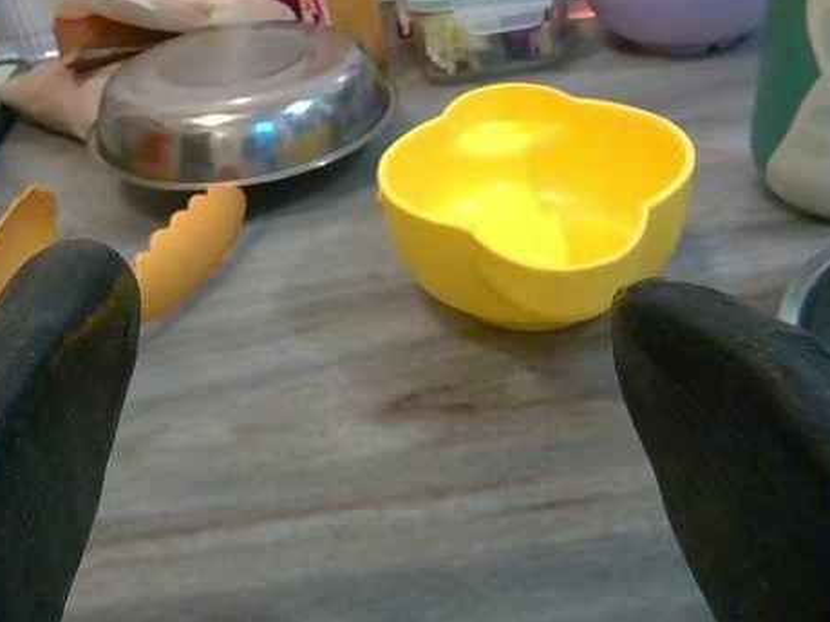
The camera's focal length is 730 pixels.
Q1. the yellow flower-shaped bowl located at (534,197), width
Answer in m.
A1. 0.103 meters

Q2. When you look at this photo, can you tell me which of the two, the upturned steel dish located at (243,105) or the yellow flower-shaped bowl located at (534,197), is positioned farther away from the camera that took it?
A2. The upturned steel dish

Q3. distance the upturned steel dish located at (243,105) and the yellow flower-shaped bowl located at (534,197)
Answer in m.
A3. 0.150 meters

